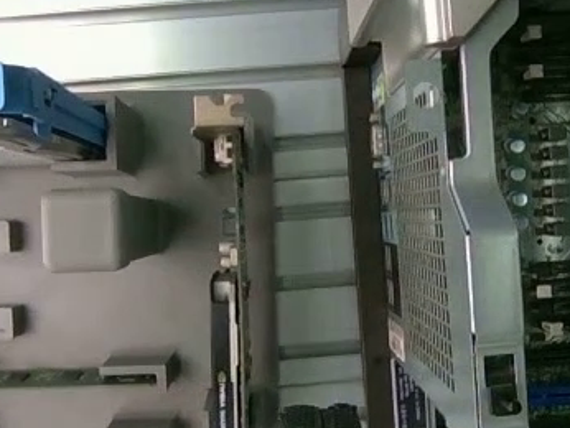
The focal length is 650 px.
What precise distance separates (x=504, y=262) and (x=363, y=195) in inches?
6.09

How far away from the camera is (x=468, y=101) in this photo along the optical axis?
21.9 centimetres

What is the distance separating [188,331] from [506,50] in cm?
23.2

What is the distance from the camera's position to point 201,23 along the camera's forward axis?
371 mm

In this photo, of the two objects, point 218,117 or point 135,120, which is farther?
point 135,120

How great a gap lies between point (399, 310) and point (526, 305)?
0.080 meters

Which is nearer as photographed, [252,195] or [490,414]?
[490,414]

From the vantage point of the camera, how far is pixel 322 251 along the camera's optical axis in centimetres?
37.2

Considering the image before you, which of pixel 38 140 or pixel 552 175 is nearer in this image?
pixel 38 140

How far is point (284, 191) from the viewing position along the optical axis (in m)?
0.372

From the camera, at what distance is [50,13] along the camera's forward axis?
371mm

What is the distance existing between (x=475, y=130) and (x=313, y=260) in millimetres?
169

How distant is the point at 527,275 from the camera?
0.351 m

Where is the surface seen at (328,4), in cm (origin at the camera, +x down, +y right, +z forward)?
(-11.9, 2.5, 37.1)

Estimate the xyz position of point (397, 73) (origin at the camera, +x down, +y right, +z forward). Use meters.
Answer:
(-0.065, 0.052, 0.300)

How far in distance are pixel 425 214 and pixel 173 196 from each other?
0.161 metres

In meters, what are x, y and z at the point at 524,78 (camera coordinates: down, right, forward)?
(-0.072, 0.128, 0.347)

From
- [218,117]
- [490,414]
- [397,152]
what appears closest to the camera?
[490,414]

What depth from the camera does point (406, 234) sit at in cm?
29.7

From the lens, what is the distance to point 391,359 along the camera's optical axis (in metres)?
0.355

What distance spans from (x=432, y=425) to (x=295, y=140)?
0.175m

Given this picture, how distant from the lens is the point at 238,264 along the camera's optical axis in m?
0.288

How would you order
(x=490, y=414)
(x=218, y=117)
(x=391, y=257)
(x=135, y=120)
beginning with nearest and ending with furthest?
(x=490, y=414) → (x=218, y=117) → (x=391, y=257) → (x=135, y=120)
